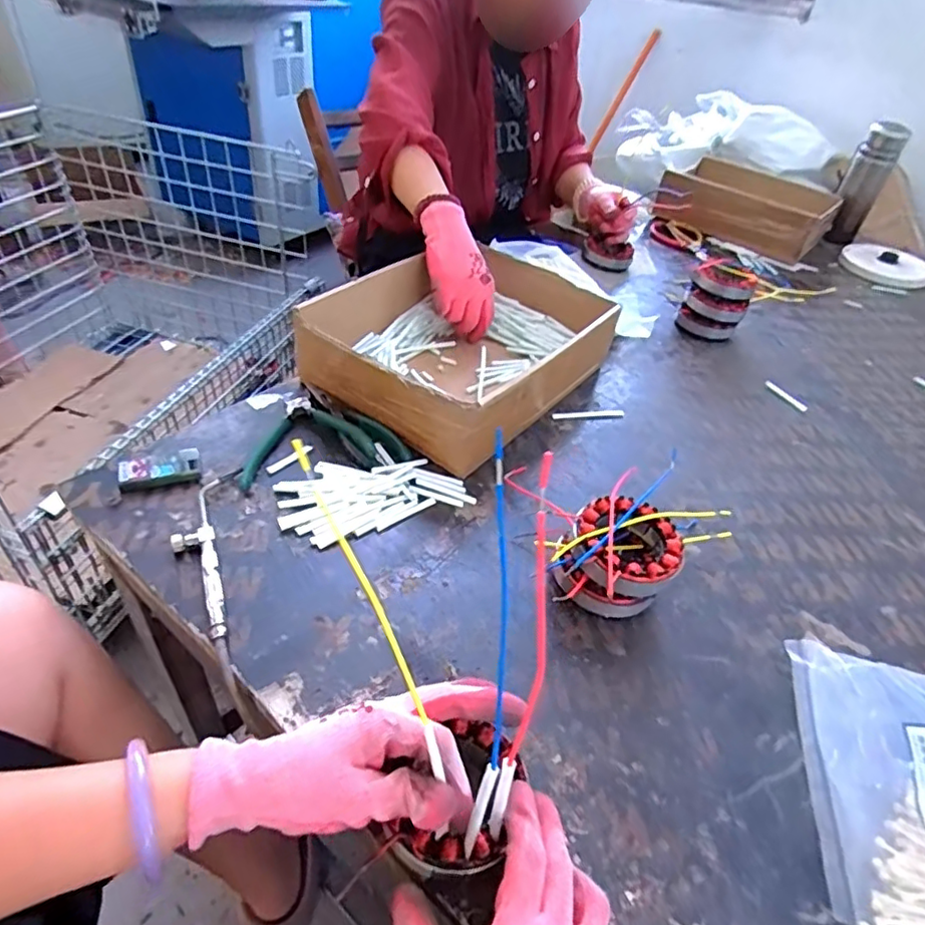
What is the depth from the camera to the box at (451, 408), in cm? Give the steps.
Edges: (326, 291), (541, 419)
Real size parallel to the image plane ≈ 29.0 cm
Size in the image = √((541 - 326)² + (419 - 291)²) = 250 px
Focal length ≈ 600 px
Distance = focal length · real size / size in the image = 600 · 29.0 / 250 = 69.6 cm
